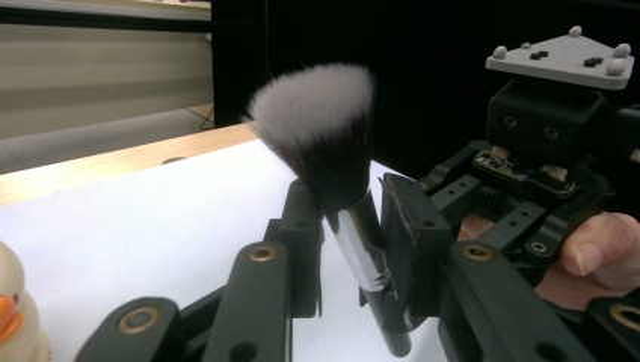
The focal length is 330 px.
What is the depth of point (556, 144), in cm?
15.3
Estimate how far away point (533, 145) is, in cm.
16.2
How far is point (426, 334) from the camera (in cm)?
28.2
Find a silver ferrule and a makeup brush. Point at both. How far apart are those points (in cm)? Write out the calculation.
Silver ferrule: pixel (356, 230), depth ≈ 9.0 cm
Makeup brush: pixel (311, 107), depth ≈ 7.5 cm
Gap across the image ≈ 3.2 cm
Depth gap = 9.0 - 7.5 = 1.5 cm
Straight-line distance = sqrt(gap across the image^2 + depth gap^2) = sqrt(3.2^2 + 1.5^2) = 3.5 cm
